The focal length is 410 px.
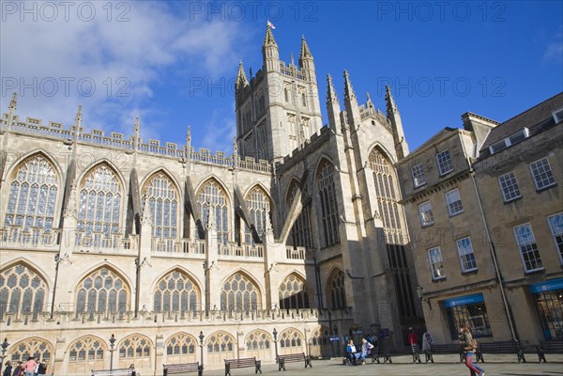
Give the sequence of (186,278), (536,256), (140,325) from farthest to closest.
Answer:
(186,278) > (140,325) > (536,256)

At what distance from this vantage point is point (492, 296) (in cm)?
1778

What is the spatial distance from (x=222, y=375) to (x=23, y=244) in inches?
506

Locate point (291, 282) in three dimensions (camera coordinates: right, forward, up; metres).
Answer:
(0.69, 28.83, -6.58)

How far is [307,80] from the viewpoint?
49.1 metres

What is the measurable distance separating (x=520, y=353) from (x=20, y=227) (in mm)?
24156

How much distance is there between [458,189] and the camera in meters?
20.0

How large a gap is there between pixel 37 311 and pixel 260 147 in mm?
28542

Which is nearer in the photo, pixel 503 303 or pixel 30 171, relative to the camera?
pixel 503 303

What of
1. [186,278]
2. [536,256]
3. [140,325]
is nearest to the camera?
[536,256]

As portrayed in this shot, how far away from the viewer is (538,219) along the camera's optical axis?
1662 cm

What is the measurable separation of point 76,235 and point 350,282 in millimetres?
16617

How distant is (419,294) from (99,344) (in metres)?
15.5

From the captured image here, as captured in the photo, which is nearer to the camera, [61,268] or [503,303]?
[503,303]

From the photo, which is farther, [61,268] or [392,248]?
[392,248]

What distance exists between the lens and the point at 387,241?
27438 millimetres

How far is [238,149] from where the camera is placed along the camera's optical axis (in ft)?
163

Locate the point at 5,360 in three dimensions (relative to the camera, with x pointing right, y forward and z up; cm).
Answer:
(-1184, 1772, -738)

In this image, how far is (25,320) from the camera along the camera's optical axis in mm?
18344

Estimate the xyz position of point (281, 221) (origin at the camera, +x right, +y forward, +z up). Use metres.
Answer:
(0.04, 35.44, -2.86)

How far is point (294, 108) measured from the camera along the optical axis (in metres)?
46.0

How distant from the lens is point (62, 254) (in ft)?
72.5

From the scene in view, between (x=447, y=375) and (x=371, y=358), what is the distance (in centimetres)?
1119
